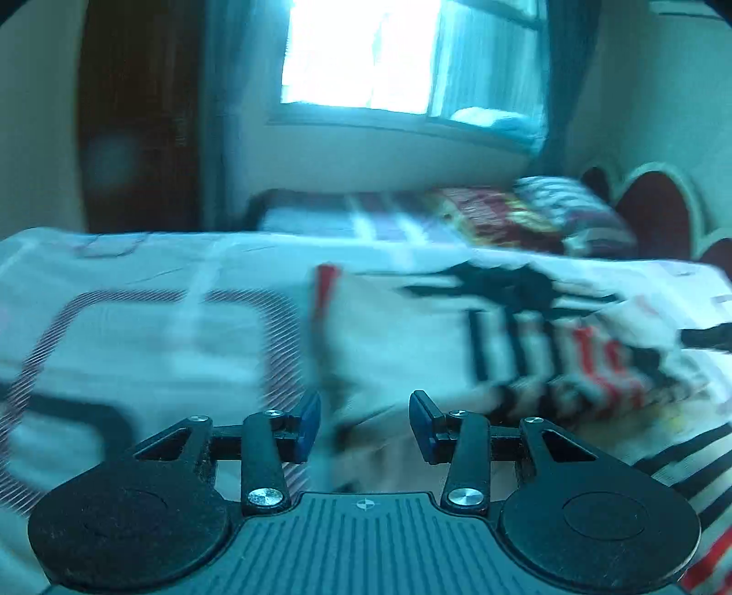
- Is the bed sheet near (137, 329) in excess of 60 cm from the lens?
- No.
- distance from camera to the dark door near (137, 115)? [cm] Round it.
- The dark door near (137, 115) is at a depth of 127 cm.
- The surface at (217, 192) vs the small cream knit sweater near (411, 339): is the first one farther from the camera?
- Yes.
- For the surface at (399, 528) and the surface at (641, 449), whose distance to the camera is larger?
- From the camera's viewpoint, the farther of the surface at (399, 528) and the surface at (641, 449) is the surface at (641, 449).
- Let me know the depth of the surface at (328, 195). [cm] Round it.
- The surface at (328, 195) appears at a camera distance of 169 cm.
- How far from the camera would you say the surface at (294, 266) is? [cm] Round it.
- The surface at (294, 266) has a depth from the camera of 37 cm.
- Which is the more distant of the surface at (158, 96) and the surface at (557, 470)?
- Between the surface at (557, 470) and the surface at (158, 96), the one that lies farther from the camera is the surface at (158, 96).
